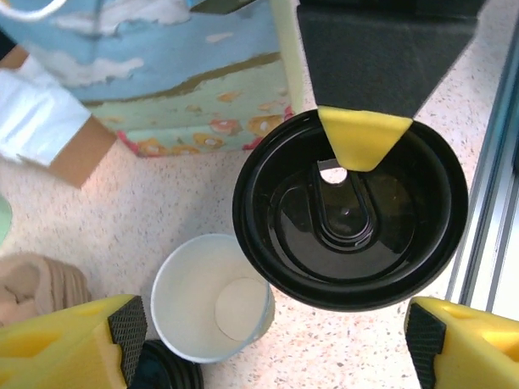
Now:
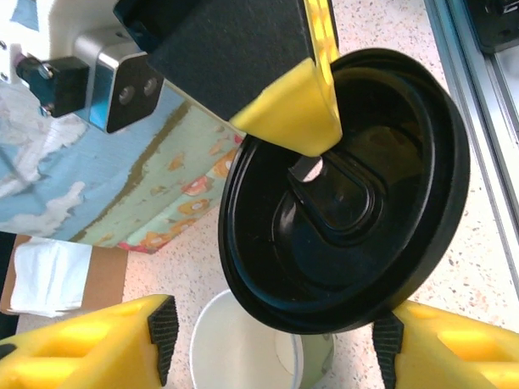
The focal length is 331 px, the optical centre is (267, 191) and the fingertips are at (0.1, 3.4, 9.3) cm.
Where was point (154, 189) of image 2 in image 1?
[192, 107]
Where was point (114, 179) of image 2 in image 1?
[170, 77]
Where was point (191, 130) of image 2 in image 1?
[262, 78]
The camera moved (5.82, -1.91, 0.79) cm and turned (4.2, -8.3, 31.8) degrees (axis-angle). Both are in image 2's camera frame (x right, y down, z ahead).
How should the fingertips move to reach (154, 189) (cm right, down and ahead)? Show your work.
Match in image 1: (192, 107)
Lens distortion: small
Without the rotation = (192, 107) rotated by (-4.2, 8.3, -31.8) degrees = (214, 170)
Disparity in x = 214 - 154 = 60 px
Pixels from centre = 214 - 267 = -53 px
Depth = (focal length * move right - pixels from centre * move ahead) / disparity = (331 * 5.82 - (-53) * 0.79) / 60 = (1926.42 - (-41.87)) / 60 = 1968.29 / 60 = 32.8 cm
Right of the camera = (x - centre x) * depth / focal length = (154 - 267) * 32.8 / 331 = -11.2 cm
Down from the camera = (y - centre y) * depth / focal length = (189 - 191) * 32.8 / 331 = -0.2 cm
From the fingertips = (right, down, depth) - fingertips = (-11.2, -0.2, 32.8) - (0.1, 3.4, 9.3) = (-11.3, -3.6, 23.5) cm
Would closing now pinch that exact spot? no
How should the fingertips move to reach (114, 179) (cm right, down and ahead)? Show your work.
Match in image 1: (170, 77)
Lens distortion: small
Without the rotation = (170, 77) rotated by (-4.2, 8.3, -31.8) degrees = (183, 158)
Disparity in x = 183 - 114 = 69 px
Pixels from centre = 183 - 267 = -84 px
Depth = (focal length * move right - pixels from centre * move ahead) / disparity = (331 * 5.82 - (-84) * 0.79) / 69 = (1926.42 - (-66.36)) / 69 = 1992.78 / 69 = 28.9 cm
Right of the camera = (x - centre x) * depth / focal length = (114 - 267) * 28.9 / 331 = -13.4 cm
Down from the camera = (y - centre y) * depth / focal length = (179 - 191) * 28.9 / 331 = -1.0 cm
From the fingertips = (right, down, depth) - fingertips = (-13.4, -1.0, 28.9) - (0.1, 3.4, 9.3) = (-13.5, -4.4, 19.6) cm
Would closing now pinch that exact spot? no
